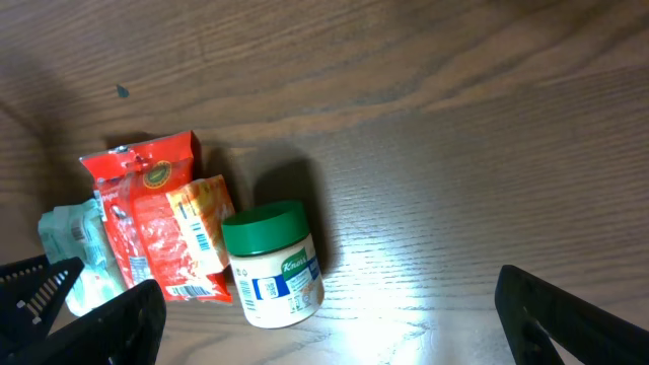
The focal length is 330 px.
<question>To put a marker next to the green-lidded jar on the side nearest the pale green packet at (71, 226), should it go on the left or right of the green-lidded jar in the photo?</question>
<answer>left</answer>
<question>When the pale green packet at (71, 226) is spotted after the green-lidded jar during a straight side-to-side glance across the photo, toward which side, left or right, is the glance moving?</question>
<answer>left</answer>
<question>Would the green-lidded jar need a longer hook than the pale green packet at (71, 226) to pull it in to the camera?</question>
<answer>no</answer>
